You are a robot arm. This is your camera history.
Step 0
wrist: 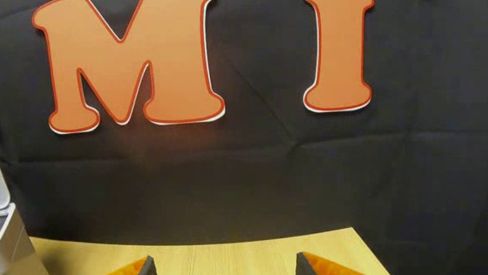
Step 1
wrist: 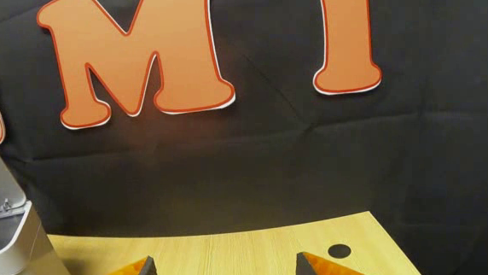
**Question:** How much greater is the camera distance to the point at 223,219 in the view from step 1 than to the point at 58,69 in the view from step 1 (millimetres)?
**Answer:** ~170 millimetres

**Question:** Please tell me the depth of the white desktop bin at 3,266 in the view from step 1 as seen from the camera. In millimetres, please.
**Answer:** ~212 millimetres

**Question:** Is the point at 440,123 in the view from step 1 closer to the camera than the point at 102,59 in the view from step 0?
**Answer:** No

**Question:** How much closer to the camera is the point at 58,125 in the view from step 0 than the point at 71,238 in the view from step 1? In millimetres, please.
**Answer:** 151 millimetres

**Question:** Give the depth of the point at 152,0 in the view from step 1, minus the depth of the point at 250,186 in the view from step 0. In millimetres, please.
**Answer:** -155 millimetres

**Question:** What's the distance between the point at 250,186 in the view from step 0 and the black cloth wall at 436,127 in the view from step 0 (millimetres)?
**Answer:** ~480 millimetres

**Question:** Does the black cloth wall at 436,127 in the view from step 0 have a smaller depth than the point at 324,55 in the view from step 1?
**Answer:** No

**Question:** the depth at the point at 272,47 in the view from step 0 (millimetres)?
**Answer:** ~453 millimetres

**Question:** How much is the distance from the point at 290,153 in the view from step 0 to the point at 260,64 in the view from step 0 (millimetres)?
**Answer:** ~202 millimetres

